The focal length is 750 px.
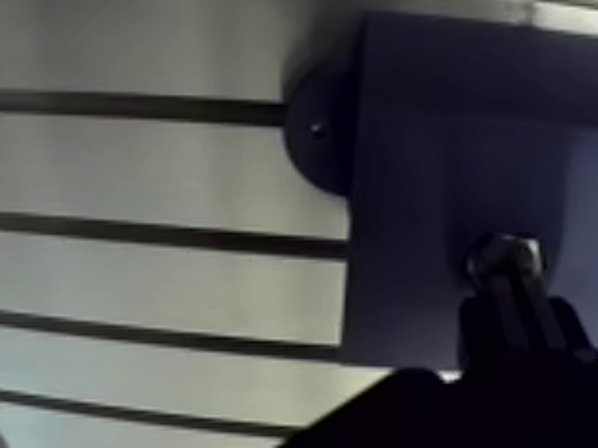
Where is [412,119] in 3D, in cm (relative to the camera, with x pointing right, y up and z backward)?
(2.3, 2.2, -15.3)

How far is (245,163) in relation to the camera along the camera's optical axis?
24.4cm

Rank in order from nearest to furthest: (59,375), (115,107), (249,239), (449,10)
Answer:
1. (449,10)
2. (115,107)
3. (249,239)
4. (59,375)

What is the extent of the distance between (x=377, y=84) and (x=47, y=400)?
0.24m

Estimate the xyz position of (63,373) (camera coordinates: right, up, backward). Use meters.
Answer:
(-0.104, -0.065, -0.311)

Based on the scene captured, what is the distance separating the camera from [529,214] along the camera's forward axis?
16.3 cm

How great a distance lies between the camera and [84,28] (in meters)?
0.22

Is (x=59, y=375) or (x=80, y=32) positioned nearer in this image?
(x=80, y=32)

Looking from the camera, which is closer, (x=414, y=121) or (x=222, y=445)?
(x=414, y=121)

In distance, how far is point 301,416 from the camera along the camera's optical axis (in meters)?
0.31

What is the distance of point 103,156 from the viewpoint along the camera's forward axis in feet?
0.81

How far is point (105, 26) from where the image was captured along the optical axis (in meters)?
0.22

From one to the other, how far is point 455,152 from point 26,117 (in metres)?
0.15

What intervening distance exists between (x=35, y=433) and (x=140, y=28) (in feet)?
0.71

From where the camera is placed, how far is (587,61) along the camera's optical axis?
0.604ft

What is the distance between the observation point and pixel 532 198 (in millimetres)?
160

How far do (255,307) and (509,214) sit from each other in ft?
0.44

